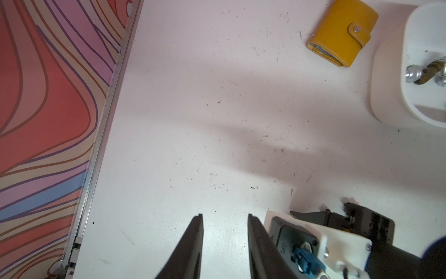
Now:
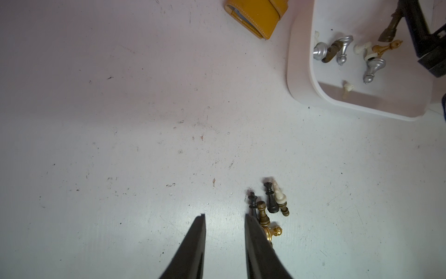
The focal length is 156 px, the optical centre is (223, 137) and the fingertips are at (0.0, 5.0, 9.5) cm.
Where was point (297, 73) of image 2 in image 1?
[384, 95]
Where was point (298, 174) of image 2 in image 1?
[387, 200]
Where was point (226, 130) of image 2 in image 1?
[305, 146]
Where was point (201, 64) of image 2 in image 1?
[284, 91]
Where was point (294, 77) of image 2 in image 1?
[380, 99]
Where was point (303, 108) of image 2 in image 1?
[391, 131]
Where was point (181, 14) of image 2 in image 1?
[270, 54]
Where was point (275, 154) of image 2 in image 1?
[357, 175]
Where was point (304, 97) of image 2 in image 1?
[392, 119]
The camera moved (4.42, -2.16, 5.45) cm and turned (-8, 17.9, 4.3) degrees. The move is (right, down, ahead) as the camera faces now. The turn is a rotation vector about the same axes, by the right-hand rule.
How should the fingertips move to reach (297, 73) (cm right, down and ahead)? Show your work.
In image 1: (384, 95)
Lens distortion: small
With the camera's turn undone = (384, 95) rotated by (8, -17.9, -4.3) degrees = (307, 74)
Parallax in x = 307 - 297 = 10 px
Pixels from centre = 307 - 223 = 84 px
Depth = (focal length * move right - pixels from centre * move ahead) / parallax = (156 * 4.42 - 84 * 5.45) / 10 = (689.52 - 457.8) / 10 = 231.72 / 10 = 23.2 cm
Right of the camera: about 11.0 cm
Down from the camera: about -8.9 cm
Offset = (right, down, depth) - fingertips = (11.0, -8.9, 23.2) - (0.0, 5.0, 9.5) = (11.0, -13.9, 13.7) cm
Between the fingers? no
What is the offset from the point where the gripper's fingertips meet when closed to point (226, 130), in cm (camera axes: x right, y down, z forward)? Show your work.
In image 1: (305, 146)
Lens distortion: small
With the camera's turn undone = (305, 146) rotated by (8, -17.9, -4.3) degrees = (250, 120)
Parallax in x = 250 - 226 = 24 px
Pixels from centre = 250 - 223 = 27 px
Depth = (focal length * move right - pixels from centre * move ahead) / parallax = (156 * 4.42 - 27 * 5.45) / 24 = (689.52 - 147.15) / 24 = 542.37 / 24 = 22.6 cm
Right of the camera = (x - centre x) * depth / focal length = (226 - 223) * 22.6 / 156 = 0.4 cm
Down from the camera = (y - centre y) * depth / focal length = (130 - 137) * 22.6 / 156 = -1.0 cm
Offset = (right, down, depth) - fingertips = (0.4, -1.0, 22.6) - (0.0, 5.0, 9.5) = (0.4, -6.0, 13.1) cm
Between the fingers? no
